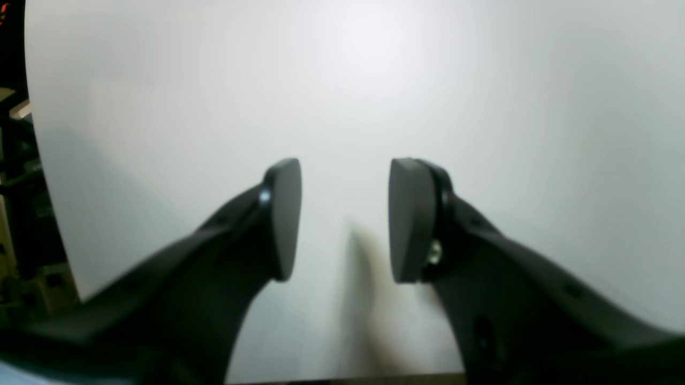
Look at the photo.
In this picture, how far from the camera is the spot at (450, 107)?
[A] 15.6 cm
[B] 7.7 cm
[A] 15.6 cm

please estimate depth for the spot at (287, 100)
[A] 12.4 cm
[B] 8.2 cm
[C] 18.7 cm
[C] 18.7 cm

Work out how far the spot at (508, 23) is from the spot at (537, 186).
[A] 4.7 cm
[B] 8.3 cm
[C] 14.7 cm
[B] 8.3 cm

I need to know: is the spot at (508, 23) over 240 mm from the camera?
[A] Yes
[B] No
[B] No

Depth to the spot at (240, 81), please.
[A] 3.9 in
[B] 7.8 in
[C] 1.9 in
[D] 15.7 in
[B] 7.8 in

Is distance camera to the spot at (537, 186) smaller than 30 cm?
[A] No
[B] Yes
[B] Yes

